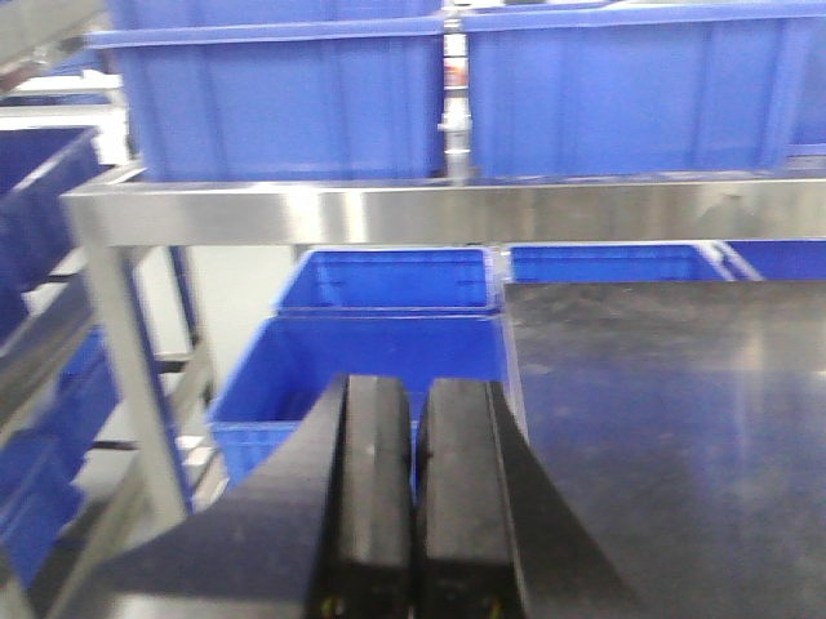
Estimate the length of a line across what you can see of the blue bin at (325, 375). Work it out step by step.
True size: about 49.2 cm
Edges: (208, 417), (488, 317)
Apparent size = sqrt((488 - 208)^2 + (417 - 317)^2) = 297 px
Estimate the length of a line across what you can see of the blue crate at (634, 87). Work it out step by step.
True size: about 32.8 cm
Edges: (469, 92), (801, 82)
Apparent size = sqrt((801 - 469)^2 + (92 - 82)^2) = 332 px
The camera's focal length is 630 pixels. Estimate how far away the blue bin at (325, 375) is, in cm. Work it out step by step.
Depth = focal length * true size / apparent size = 630 * 49.2 / 297 = 104.4 cm
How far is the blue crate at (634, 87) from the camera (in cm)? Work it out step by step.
Depth = focal length * true size / apparent size = 630 * 32.8 / 332 = 62.2 cm
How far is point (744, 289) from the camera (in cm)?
60.9
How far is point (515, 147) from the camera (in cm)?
69.4
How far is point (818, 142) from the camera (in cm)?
74.4
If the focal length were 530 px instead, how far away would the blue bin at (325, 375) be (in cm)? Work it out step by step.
Depth = focal length * true size / apparent size = 530 * 49.2 / 297 = 87.8 cm
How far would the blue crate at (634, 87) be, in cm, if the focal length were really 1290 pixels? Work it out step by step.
Depth = focal length * true size / apparent size = 1290 * 32.8 / 332 = 127.4 cm
